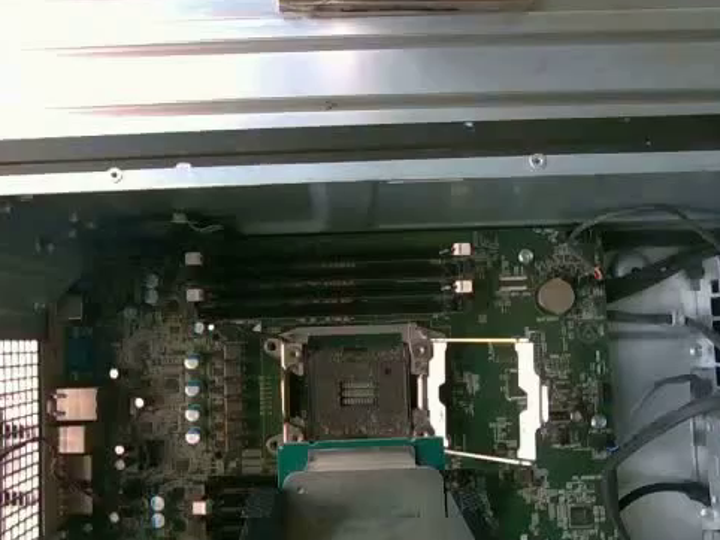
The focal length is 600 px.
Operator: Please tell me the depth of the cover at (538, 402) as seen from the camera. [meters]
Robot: 0.335 metres
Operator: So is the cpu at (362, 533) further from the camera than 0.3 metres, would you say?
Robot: nope
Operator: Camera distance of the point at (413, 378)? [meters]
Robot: 0.330 metres
